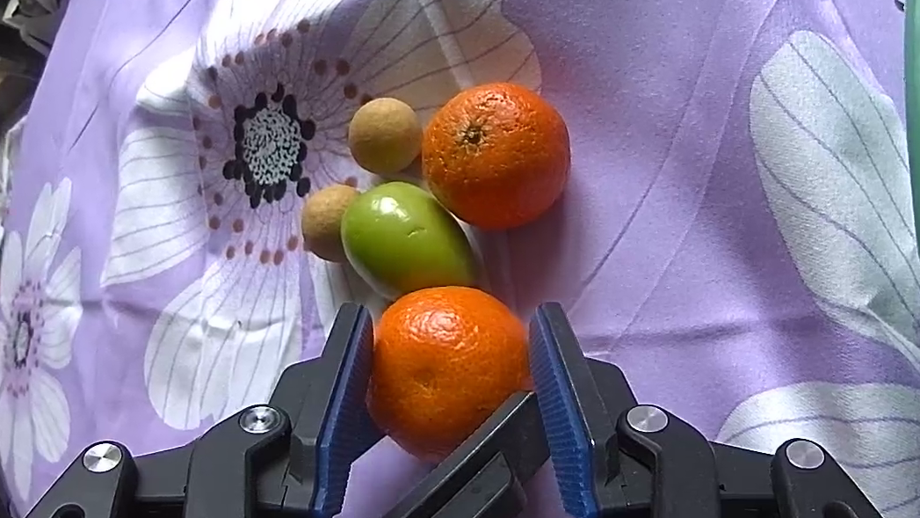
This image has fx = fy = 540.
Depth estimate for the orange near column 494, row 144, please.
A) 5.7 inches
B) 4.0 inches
A)
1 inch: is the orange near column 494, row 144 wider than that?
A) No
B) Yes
B)
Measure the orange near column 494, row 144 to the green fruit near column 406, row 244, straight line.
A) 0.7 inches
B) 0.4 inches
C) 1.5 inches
C)
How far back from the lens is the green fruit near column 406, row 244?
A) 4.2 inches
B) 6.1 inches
B)
